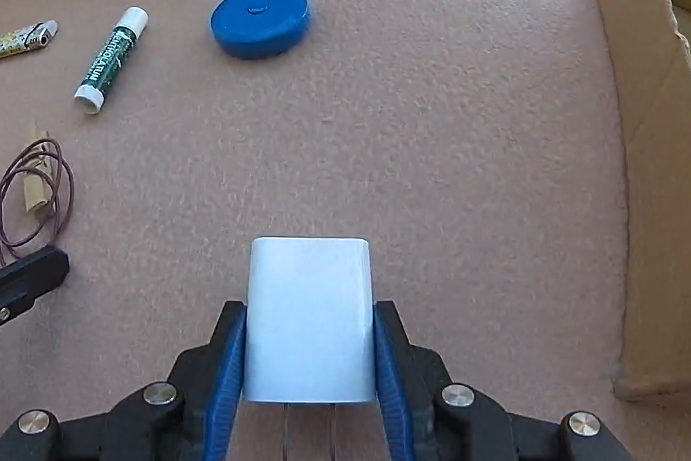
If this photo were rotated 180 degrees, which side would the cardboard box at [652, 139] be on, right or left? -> left
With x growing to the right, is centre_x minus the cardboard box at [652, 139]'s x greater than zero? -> no
